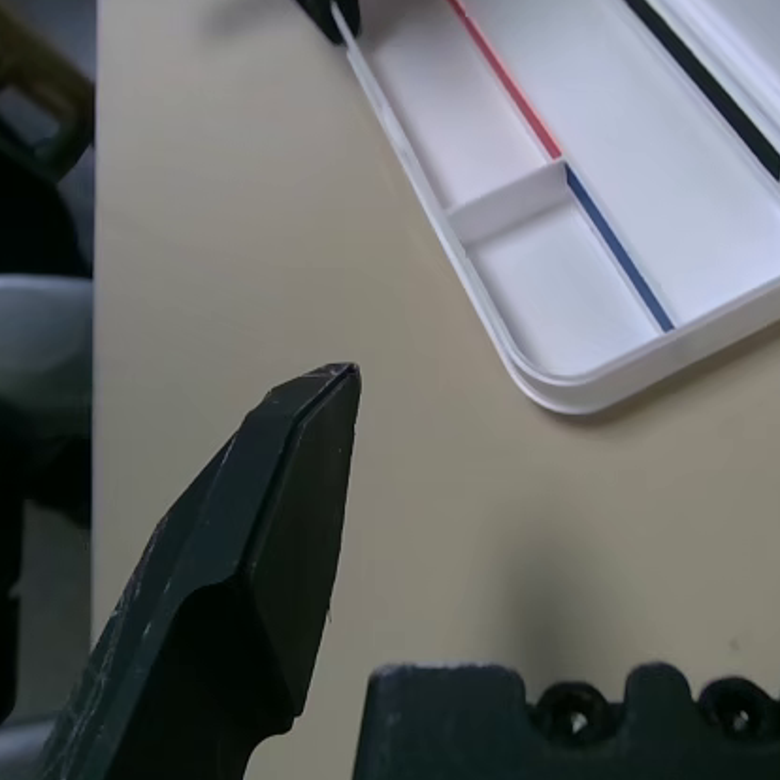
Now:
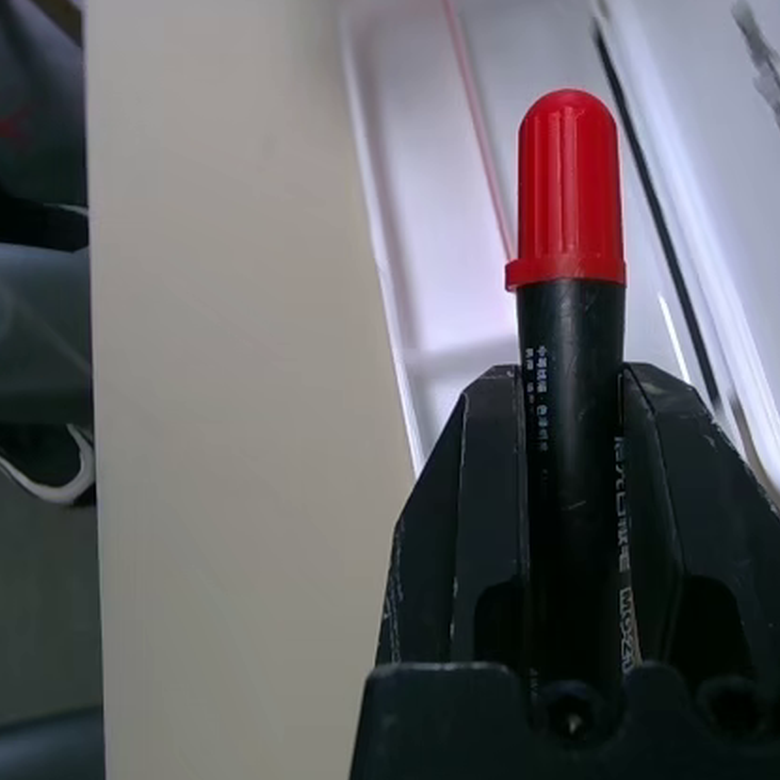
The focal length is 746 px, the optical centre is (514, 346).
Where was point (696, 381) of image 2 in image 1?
[751, 157]
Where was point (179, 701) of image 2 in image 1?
hidden
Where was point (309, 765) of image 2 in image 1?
[369, 605]
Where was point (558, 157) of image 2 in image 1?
out of view
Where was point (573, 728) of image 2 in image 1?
on the gripper
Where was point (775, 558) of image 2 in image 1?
on the gripper
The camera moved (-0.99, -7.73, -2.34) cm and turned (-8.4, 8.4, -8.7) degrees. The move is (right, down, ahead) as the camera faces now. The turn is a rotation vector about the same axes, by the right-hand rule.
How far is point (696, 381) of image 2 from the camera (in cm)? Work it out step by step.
Same point in image 1: (751, 157)
Lens distortion: small
Without the rotation = (751, 157) rotated by (8.4, -8.4, 8.7) degrees = (677, 76)
Shift in y = 76 - 381 = -305 px
Pixels from centre = 76 - 346 = -270 px
Depth = (focal length * move down - pixels from centre * move ahead) / shift = (746 * (-7.73) - (-270) * (-2.34)) / (-305) = (-5766.58 - 631.8) / (-305) = -6398.38 / (-305) = 21.0 cm
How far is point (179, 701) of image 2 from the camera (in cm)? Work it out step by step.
Same point in image 1: hidden, so can't triangulate
Depth by eye: about 18.4 cm
